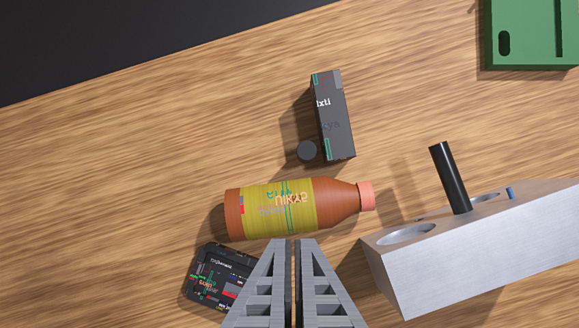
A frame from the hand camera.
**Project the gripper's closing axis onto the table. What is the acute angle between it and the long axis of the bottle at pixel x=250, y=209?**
8°

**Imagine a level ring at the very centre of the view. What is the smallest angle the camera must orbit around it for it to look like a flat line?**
86°

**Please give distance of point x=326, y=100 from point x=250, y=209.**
12.6 centimetres

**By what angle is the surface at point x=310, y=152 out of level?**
0°

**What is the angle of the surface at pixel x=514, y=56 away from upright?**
90°

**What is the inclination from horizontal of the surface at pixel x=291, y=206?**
4°

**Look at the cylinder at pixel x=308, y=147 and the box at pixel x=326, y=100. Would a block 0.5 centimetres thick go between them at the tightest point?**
Yep

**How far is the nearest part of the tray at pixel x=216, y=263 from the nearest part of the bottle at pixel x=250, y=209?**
1.3 centimetres

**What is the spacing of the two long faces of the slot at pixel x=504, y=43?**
1.2 centimetres

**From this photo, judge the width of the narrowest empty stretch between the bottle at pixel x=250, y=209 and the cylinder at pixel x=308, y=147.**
1.6 centimetres

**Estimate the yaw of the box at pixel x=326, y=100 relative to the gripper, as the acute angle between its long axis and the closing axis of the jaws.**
80°

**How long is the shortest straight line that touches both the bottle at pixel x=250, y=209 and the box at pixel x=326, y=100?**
1.3 centimetres

